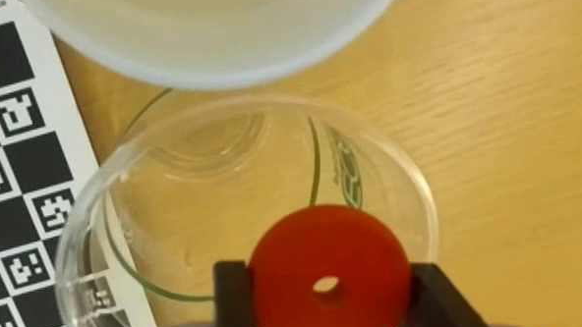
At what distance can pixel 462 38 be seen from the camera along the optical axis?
282mm

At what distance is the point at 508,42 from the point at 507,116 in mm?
31

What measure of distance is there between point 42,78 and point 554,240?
23.1 centimetres

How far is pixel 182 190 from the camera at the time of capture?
0.274 meters

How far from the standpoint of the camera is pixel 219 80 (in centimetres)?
15.0

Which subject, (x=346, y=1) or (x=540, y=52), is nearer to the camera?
(x=346, y=1)

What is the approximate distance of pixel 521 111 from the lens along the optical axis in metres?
0.302

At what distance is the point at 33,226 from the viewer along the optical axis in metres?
0.260

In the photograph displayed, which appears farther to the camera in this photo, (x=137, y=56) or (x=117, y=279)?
(x=117, y=279)

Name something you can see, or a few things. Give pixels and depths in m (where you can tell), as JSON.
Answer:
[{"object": "white cup", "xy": [214, 5], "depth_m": 0.182}, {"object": "clear cup", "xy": [195, 241]}]

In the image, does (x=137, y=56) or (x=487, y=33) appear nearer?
(x=137, y=56)

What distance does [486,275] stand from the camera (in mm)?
336

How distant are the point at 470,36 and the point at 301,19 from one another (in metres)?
0.135

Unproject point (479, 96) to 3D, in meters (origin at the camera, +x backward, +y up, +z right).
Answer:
(-0.294, 0.025, 0.072)

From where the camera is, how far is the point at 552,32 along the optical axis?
11.40 inches

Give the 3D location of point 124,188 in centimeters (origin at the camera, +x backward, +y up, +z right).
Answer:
(-26.7, -0.9, -6.3)

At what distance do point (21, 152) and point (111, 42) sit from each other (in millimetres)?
122

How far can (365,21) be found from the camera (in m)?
0.153
